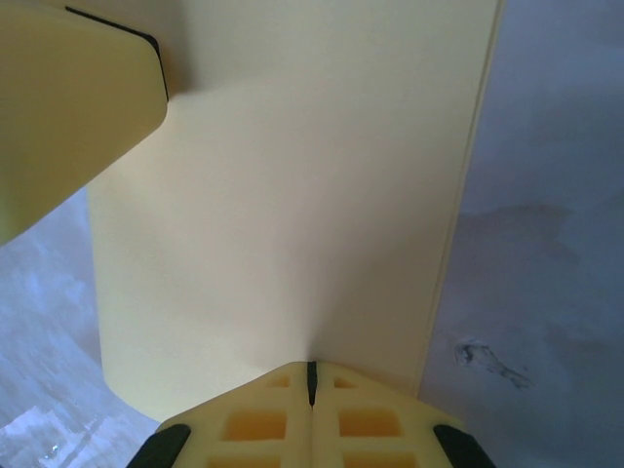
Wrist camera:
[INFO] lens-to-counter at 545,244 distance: 6 centimeters
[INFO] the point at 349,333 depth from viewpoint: 8 centimeters
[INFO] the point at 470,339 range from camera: 7 centimeters
